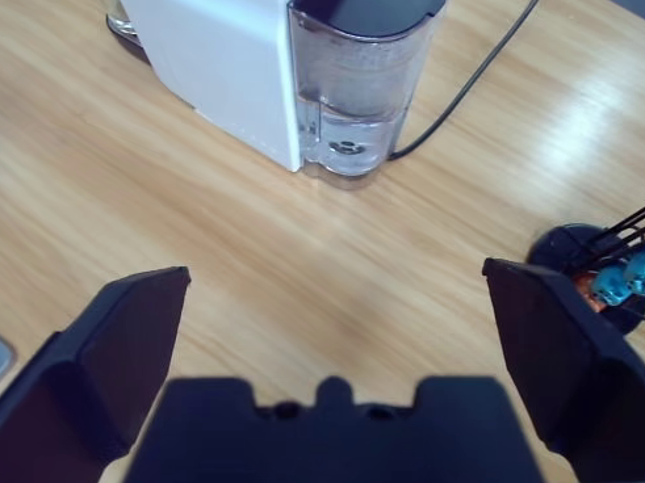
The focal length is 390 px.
Q1. The spot at (570, 58) and the white coffee machine seen at (225, 36): which one is nearer to the camera?
A1. white coffee machine seen at (225, 36)

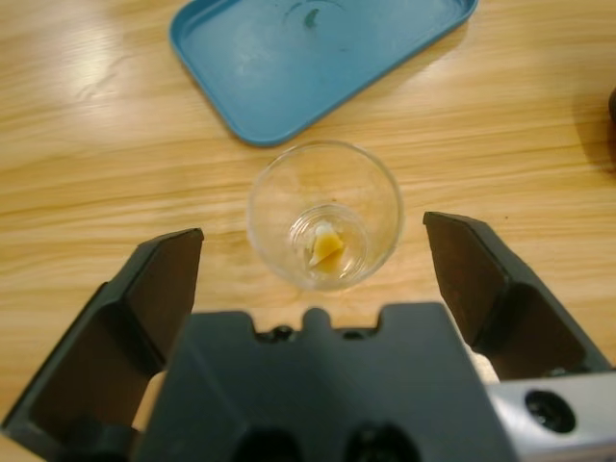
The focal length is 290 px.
Q2. The little pale brown coffee seen at (327, 248) and the spot at (341, 24): which one is nearer to the camera?
A2. little pale brown coffee seen at (327, 248)

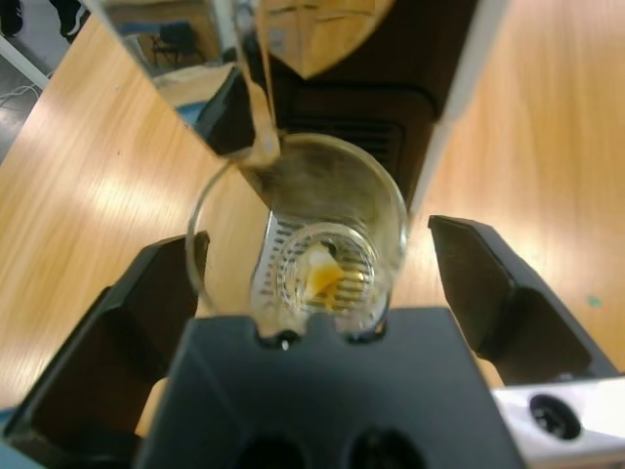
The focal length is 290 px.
Q3. The spot at (568, 287) and the spot at (59, 221): which one is nearer to the camera?
A3. spot at (568, 287)

